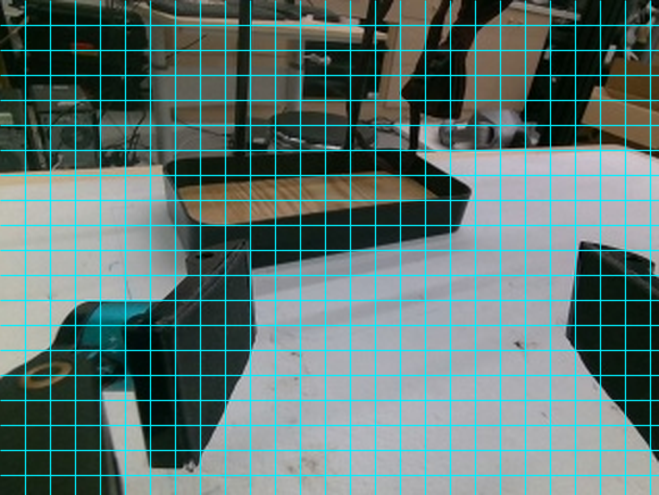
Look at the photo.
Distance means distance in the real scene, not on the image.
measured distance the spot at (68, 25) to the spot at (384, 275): 2675 millimetres
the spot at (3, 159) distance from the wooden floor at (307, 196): 1245 millimetres
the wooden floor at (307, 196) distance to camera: 334 millimetres
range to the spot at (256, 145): 1491 millimetres
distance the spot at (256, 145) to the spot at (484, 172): 1136 millimetres
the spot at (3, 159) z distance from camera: 1240 millimetres
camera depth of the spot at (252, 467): 161 millimetres
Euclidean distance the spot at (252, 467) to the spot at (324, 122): 1255 millimetres
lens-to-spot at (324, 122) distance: 1334 millimetres
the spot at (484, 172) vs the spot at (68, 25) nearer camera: the spot at (484, 172)
